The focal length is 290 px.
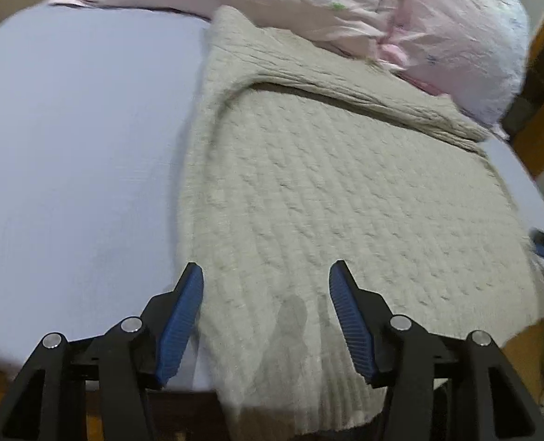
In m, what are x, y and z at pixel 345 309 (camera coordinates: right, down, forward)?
(0.026, 0.032, 0.097)

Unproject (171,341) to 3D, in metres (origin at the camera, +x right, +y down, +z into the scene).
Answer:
(-0.030, 0.037, 0.077)

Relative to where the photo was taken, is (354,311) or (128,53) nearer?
(354,311)

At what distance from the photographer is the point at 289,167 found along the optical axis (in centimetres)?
19.5

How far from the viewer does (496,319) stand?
184mm

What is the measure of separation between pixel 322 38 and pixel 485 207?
0.336 m

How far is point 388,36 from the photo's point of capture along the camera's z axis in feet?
1.441

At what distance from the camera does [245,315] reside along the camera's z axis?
129mm

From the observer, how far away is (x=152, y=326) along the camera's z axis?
0.255 feet

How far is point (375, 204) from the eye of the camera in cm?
20.4

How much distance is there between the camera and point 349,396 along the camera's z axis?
11.9 cm

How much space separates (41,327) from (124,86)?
20.2 cm

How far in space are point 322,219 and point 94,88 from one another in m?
0.215

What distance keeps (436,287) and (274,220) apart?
0.419 feet

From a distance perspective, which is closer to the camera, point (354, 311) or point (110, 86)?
point (354, 311)

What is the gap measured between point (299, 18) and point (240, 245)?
1.195ft

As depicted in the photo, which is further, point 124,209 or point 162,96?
point 162,96

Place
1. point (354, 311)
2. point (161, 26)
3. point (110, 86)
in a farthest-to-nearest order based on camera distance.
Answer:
1. point (161, 26)
2. point (110, 86)
3. point (354, 311)

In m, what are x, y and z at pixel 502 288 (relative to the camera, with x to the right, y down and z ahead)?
(0.225, 0.072, 0.208)

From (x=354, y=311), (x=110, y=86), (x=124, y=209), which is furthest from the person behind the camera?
(x=110, y=86)

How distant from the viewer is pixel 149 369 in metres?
0.063

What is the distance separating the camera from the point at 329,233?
0.173 metres

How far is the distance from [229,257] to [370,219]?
0.105m
